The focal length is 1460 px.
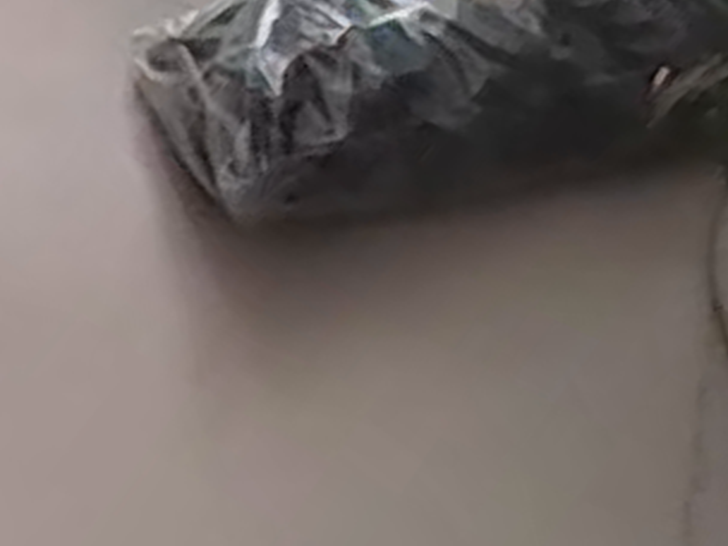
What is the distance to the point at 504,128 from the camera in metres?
0.49

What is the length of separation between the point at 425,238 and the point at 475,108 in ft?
0.19

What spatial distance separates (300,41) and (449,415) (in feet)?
0.43

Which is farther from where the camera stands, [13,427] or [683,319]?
[683,319]

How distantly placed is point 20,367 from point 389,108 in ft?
0.47

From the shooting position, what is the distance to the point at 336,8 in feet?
1.54

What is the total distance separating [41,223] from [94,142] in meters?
0.04

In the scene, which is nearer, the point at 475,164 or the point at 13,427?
the point at 13,427

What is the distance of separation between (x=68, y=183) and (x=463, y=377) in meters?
0.16

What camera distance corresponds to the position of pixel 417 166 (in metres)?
0.49

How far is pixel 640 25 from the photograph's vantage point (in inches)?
20.06

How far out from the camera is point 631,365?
1.662ft

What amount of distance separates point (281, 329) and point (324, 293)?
0.02m

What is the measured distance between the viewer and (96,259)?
0.50m

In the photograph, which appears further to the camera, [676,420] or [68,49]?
[68,49]

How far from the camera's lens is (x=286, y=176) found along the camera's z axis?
0.45 m

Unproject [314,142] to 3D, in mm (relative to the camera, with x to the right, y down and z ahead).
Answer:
(-15, -40, 450)

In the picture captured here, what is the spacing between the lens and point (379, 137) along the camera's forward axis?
0.46 m

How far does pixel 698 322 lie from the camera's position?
512mm

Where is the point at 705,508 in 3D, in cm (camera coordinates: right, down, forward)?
(10.9, 7.5, 47.8)

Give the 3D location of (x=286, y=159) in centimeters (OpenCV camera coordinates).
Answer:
(-2.4, -3.5, 44.7)
